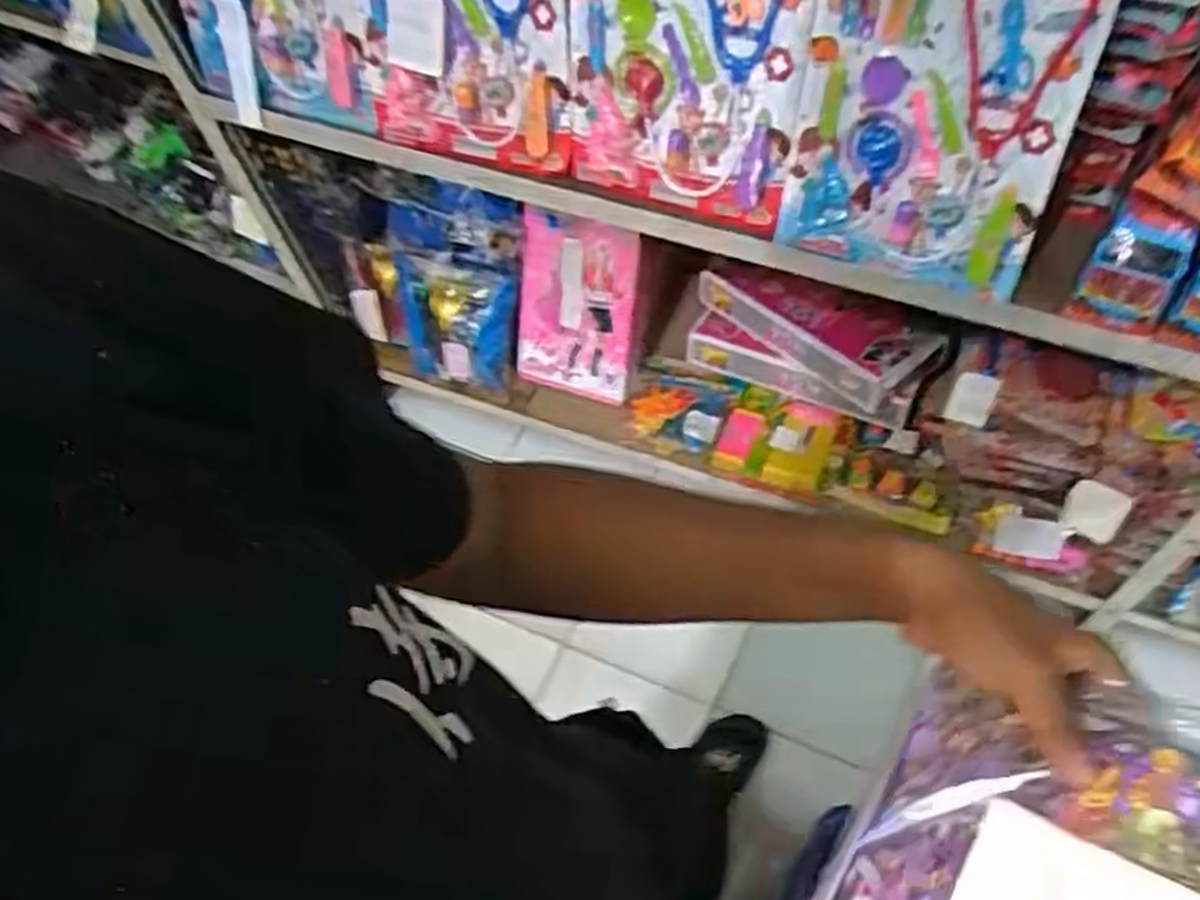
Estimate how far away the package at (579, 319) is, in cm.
159.5
